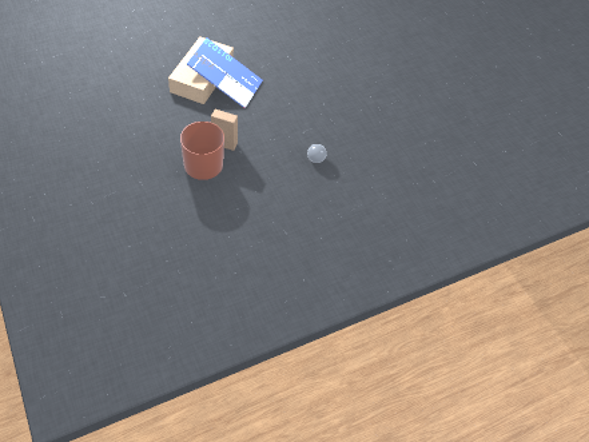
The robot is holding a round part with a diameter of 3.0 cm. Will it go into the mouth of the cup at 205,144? yes
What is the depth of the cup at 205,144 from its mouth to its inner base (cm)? 6.4
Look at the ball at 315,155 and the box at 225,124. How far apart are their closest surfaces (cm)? 11.6
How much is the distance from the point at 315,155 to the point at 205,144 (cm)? 18.0
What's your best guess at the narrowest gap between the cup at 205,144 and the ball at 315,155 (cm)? 13.5
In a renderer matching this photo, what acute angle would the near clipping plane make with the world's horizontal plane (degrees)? 34
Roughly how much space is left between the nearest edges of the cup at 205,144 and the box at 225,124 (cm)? 1.1
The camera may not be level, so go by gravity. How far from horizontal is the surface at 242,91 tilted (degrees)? 27
